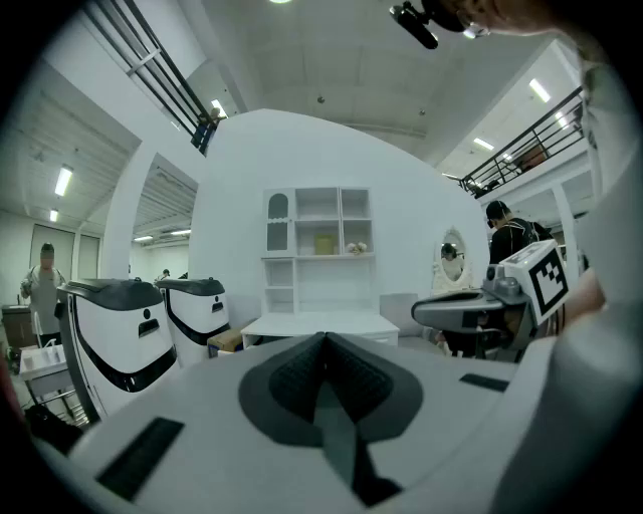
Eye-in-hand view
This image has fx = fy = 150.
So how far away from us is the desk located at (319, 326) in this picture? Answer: 3.1 feet
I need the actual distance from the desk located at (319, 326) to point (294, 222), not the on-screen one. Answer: 2.8 feet
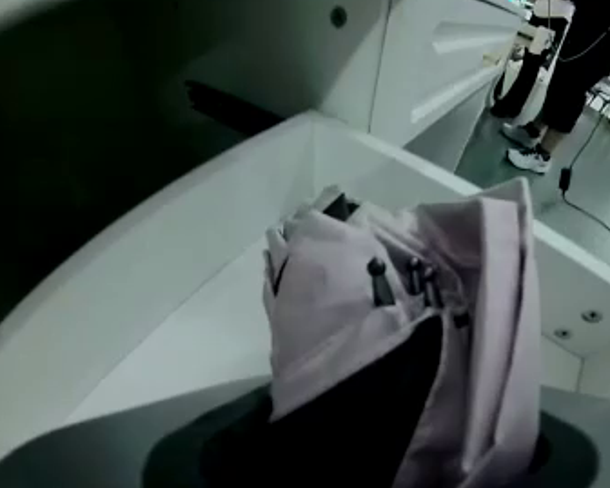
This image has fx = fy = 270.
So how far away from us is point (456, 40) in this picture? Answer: 0.7 feet
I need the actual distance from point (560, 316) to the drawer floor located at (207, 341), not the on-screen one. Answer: 0.9 feet
